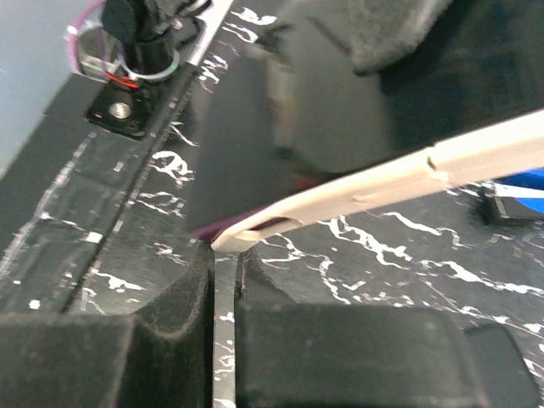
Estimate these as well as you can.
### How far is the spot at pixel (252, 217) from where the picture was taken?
8.9 cm

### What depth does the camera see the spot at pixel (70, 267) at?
32.2 cm

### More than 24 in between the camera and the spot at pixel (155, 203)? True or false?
False

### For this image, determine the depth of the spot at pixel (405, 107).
6.2 cm

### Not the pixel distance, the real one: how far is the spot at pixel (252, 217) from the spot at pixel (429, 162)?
4.4 cm

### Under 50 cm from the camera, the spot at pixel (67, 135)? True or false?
True

